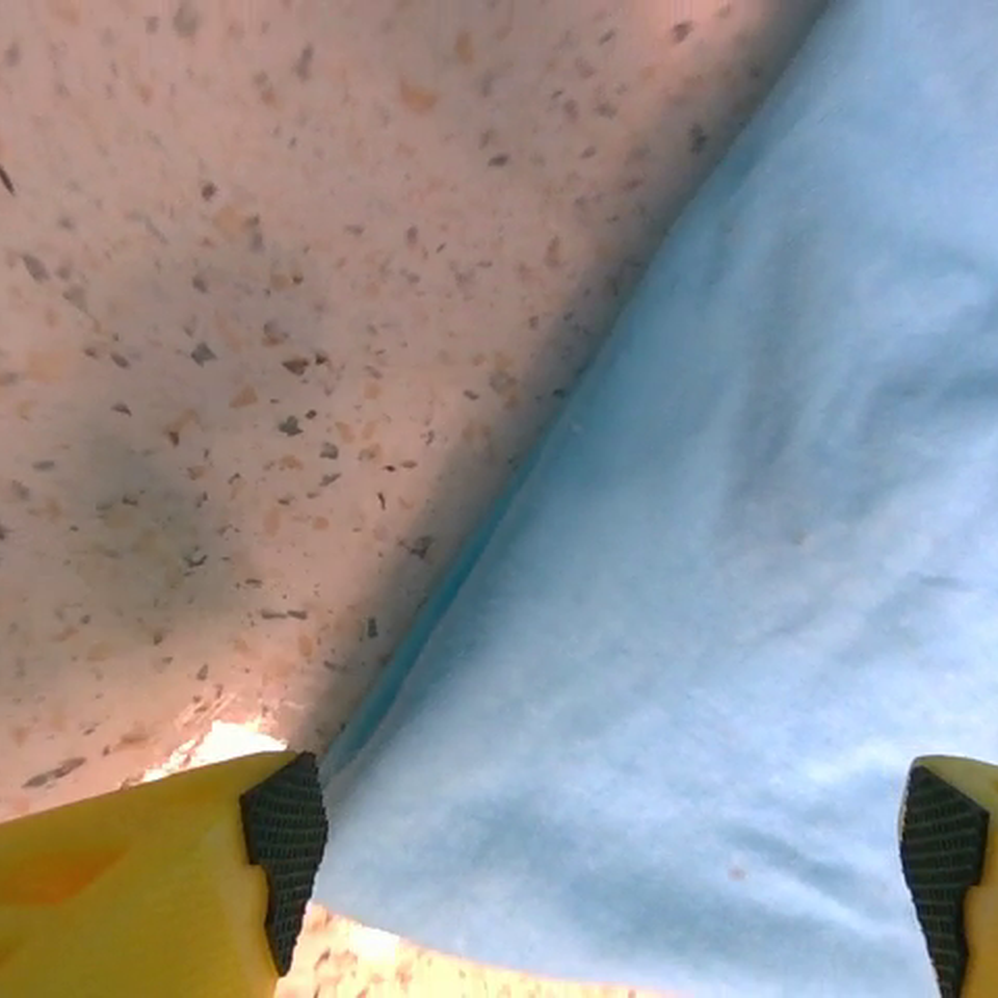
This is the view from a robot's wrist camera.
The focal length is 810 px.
Operator: Figure out whether the blue cloth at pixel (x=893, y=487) lies left or right of the hand. Answer in JSON.
Robot: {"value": "right"}
Operator: Suppose you drive the end effector forward by 0.032 meters. Would you still come up short of the blue cloth? Answer in JSON.
Robot: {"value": true}
Operator: The blue cloth: how far above or below the gripper axis, as the wrist camera sees it in m? Answer in JSON. Use signs: + is down.
Robot: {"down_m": -0.002}
